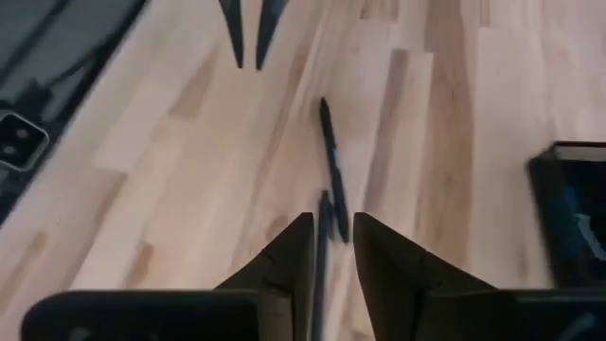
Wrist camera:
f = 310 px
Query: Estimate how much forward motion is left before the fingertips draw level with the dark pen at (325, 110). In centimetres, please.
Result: Roughly 20.1 cm
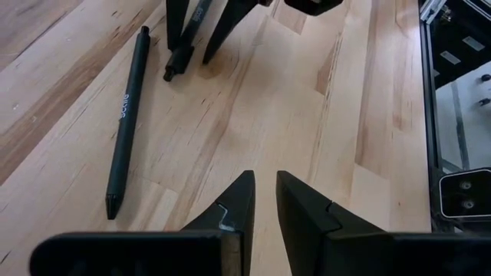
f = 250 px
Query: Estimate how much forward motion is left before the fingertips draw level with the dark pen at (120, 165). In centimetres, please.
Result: Roughly 4.1 cm
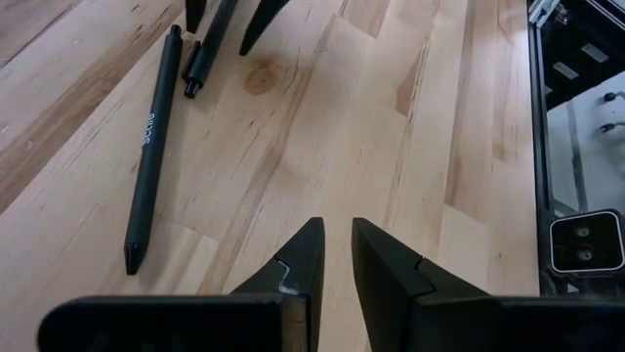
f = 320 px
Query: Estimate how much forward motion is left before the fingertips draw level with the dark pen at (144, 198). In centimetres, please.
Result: Roughly 4.2 cm
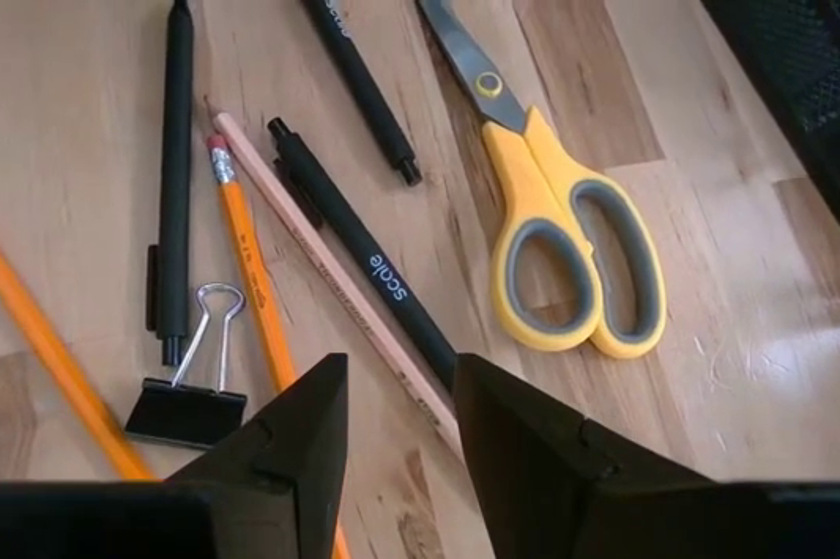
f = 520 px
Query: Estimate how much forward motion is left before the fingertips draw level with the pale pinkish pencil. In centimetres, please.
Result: Roughly 6.1 cm
